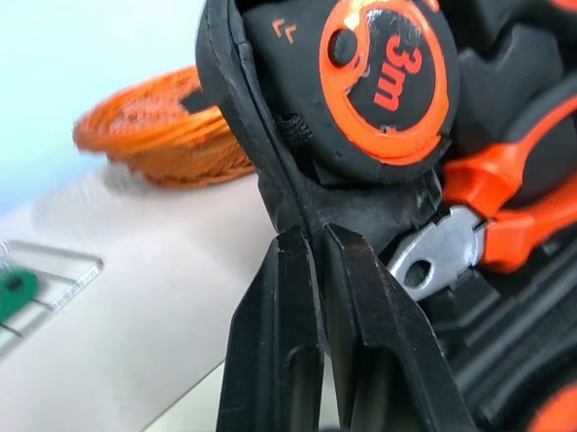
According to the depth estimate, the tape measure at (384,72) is 10.1 cm from the camera.
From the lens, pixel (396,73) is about 10.2 cm away.
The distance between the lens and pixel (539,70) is 12.3 cm.
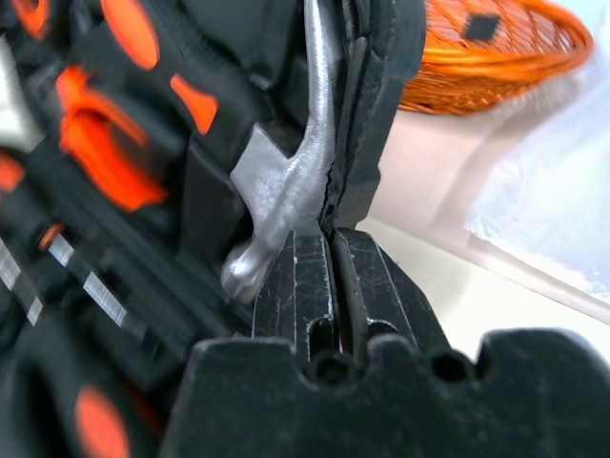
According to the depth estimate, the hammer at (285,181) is 11.1 cm from the camera.
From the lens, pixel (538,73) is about 28.9 cm away.
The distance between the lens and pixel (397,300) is 7.1 cm.
